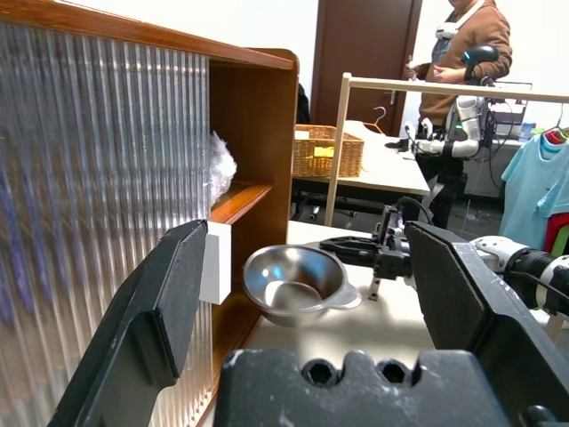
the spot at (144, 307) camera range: 2.6 inches
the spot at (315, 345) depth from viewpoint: 15.6 inches
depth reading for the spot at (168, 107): 7.9 inches
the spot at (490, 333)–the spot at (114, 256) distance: 6.4 inches
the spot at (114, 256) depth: 6.8 inches
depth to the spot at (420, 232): 4.1 inches
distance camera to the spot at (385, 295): 19.5 inches
